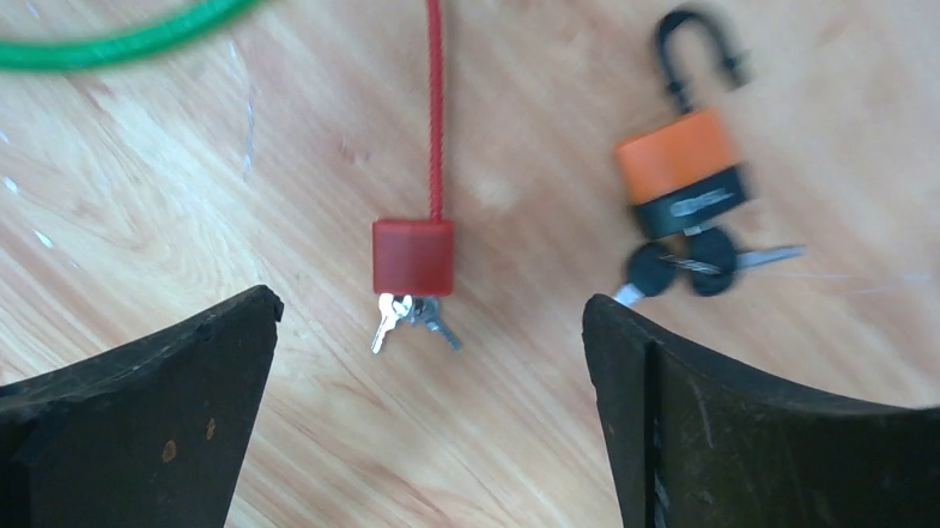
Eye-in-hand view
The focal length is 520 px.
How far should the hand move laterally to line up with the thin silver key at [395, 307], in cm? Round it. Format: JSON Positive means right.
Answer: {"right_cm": -2}
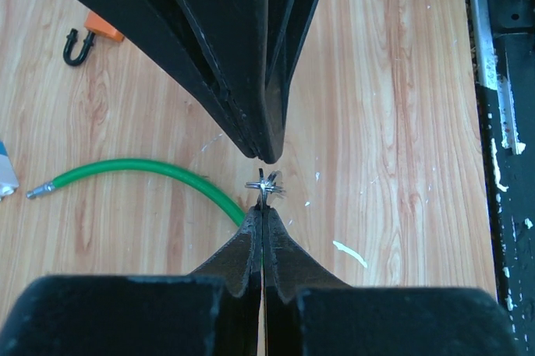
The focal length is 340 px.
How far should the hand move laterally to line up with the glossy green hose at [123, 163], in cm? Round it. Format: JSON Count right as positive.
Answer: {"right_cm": -14}
